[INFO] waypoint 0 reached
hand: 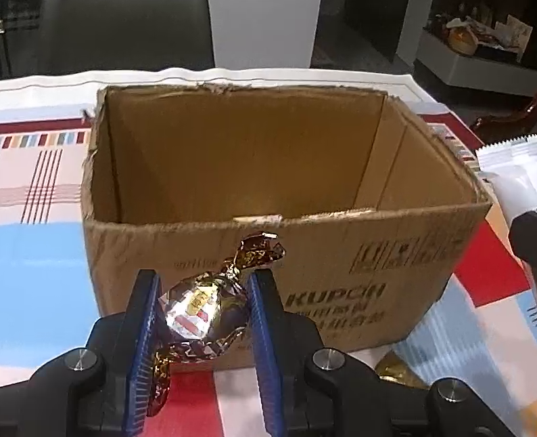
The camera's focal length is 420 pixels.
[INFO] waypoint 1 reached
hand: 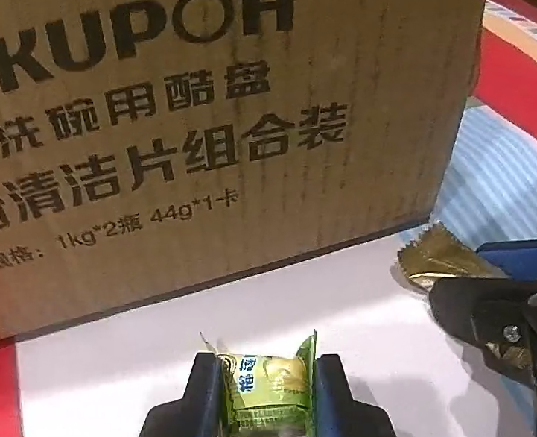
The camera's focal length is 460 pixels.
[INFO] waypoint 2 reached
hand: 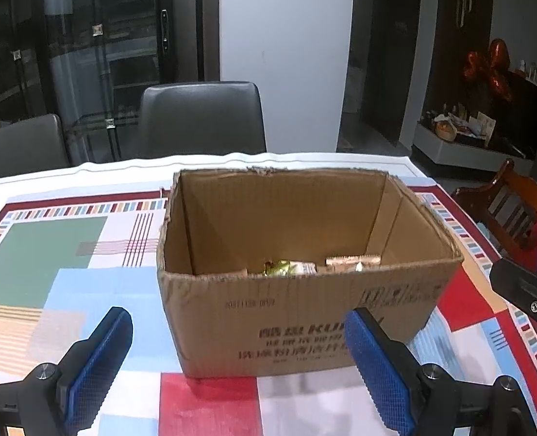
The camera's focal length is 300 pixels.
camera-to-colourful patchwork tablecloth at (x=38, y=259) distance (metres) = 0.360
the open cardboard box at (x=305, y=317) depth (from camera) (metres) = 0.205
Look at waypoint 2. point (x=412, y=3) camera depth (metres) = 1.997
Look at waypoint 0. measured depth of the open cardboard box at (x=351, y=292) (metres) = 0.245
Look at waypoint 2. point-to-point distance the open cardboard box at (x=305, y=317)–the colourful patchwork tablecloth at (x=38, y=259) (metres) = 0.413
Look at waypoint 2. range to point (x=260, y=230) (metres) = 0.335
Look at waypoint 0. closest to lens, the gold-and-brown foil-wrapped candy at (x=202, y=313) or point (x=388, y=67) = gold-and-brown foil-wrapped candy at (x=202, y=313)
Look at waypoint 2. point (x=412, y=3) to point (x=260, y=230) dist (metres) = 2.944
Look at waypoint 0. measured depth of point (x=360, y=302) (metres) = 0.256
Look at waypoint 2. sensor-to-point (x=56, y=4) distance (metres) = 0.898
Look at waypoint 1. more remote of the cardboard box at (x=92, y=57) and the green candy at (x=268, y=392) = green candy
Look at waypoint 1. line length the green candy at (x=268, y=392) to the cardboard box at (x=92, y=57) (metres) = 0.089
